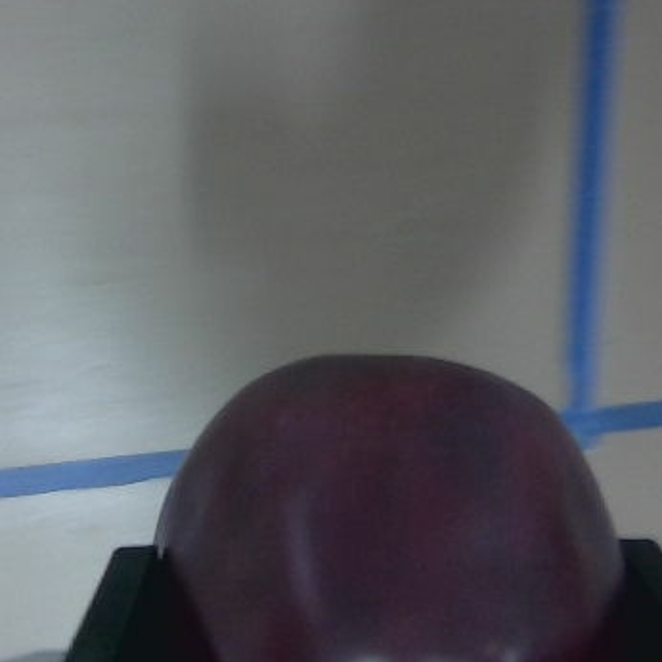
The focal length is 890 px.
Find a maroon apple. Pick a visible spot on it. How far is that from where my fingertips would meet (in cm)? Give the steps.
Where the fingertips would meet: pixel (380, 574), depth ~ 16.0 cm
Maroon apple: pixel (385, 530), depth ~ 13.6 cm
Ahead = object depth - fingertip depth = 13.6 - 16.0 = -2.4 cm
Right of the fingertips ~ -0.1 cm
Down from the fingertips ~ -1.5 cm
Total distance = sqrt(ahead**2 + right**2 + down**2) = sqrt((-2.4)**2 + (-0.1)**2 + (-1.5)**2) = 2.8 cm
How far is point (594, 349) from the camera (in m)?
0.29
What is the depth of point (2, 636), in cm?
29.6
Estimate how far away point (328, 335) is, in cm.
27.6
